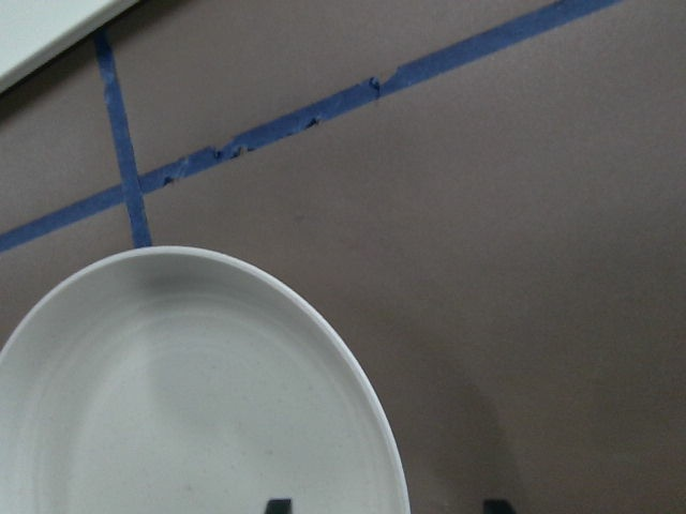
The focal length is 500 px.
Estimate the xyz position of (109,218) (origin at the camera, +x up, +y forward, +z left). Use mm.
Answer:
(19, 252, 119)

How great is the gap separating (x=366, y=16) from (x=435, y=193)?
88 mm

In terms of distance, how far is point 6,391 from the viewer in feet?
0.748

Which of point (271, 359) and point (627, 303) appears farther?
point (271, 359)

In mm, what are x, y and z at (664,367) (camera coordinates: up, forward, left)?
(-40, 175, -114)

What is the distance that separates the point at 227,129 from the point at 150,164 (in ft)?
0.148

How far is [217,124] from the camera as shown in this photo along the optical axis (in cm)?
23.8

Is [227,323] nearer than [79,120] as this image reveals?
Yes

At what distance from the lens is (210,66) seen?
242 millimetres

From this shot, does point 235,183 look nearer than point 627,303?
No

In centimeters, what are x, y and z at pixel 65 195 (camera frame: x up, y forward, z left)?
(3.2, 26.2, 14.8)

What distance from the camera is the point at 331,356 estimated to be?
0.646 feet

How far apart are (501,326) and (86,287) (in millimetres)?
176

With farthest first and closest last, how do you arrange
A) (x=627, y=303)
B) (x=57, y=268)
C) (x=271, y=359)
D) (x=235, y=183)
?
(x=57, y=268) > (x=235, y=183) > (x=271, y=359) > (x=627, y=303)

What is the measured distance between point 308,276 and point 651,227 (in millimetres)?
135

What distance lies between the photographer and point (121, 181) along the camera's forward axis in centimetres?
25.2

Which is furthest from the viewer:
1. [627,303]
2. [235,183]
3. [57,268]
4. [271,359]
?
[57,268]

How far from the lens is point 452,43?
0.209 metres

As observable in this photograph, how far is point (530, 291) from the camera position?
0.191 meters

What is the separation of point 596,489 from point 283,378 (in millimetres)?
125

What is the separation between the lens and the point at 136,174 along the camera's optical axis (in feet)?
0.819

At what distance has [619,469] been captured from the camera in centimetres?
17.6

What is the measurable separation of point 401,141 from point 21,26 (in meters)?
0.226
